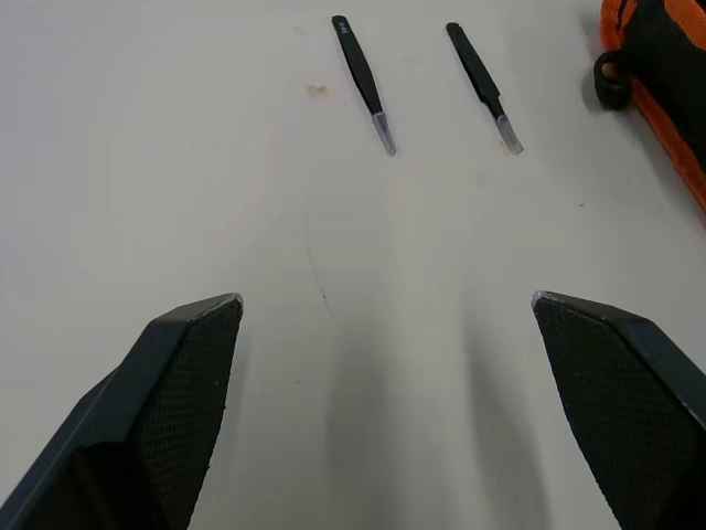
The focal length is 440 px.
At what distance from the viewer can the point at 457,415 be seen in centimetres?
12.6

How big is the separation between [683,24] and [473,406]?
18.6 cm

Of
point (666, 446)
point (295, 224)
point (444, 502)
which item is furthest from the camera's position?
point (295, 224)

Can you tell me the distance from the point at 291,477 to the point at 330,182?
106 millimetres

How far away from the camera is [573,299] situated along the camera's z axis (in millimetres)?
89

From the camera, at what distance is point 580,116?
7.81 inches

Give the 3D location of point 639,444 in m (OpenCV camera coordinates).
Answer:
(0.044, 0.028, 0.066)

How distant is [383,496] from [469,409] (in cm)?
3.5

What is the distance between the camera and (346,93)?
0.20 m

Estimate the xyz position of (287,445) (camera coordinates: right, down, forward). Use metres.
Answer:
(-0.018, 0.050, 0.119)

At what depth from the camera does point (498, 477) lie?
0.12 m

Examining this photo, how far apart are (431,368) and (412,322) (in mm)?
16

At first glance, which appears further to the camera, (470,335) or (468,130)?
(468,130)

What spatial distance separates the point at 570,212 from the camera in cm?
17.0

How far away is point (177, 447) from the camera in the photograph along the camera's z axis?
2.59 inches

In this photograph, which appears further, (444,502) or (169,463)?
(444,502)

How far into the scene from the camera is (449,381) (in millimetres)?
132

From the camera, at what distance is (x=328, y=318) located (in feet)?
0.47

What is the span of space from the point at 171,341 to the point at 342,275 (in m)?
0.09

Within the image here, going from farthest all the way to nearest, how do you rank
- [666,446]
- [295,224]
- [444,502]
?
[295,224]
[444,502]
[666,446]

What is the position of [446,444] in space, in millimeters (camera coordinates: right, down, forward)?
(26, 51, 122)

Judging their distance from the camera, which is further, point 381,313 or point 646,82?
point 646,82

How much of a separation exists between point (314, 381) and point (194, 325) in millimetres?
64
